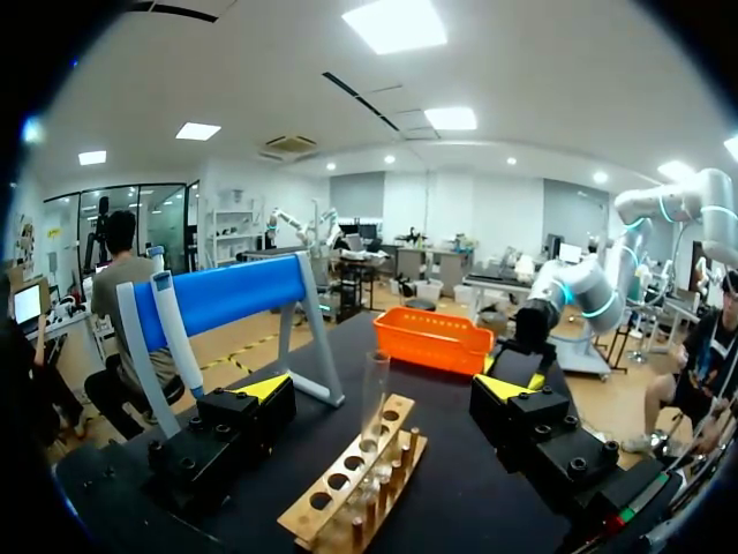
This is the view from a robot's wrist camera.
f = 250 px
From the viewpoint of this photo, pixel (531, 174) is 13 ft away.
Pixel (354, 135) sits 11 ft from the camera.
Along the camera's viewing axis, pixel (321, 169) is 17 ft out.
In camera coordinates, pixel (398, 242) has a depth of 16 ft.
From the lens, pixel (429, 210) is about 17 ft away.
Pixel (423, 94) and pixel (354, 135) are 5 ft apart.
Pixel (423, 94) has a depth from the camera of 7 ft.
